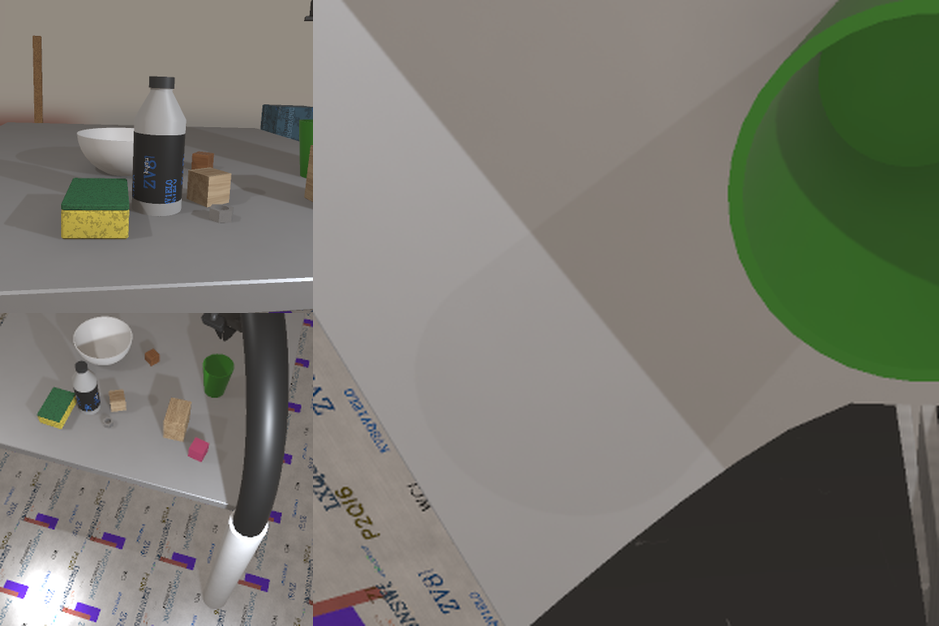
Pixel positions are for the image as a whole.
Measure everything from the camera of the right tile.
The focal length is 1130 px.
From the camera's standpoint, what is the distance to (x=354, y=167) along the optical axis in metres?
0.349

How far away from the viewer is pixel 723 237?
0.337 metres

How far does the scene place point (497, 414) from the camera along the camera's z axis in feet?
1.249

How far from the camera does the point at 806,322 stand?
23.7cm

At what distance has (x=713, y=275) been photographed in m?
0.343

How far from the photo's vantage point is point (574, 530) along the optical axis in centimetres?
39.7

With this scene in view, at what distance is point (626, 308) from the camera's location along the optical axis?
0.354 meters

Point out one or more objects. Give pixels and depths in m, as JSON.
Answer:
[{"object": "cup", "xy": [934, 182], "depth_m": 0.301}]

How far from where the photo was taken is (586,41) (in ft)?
1.043
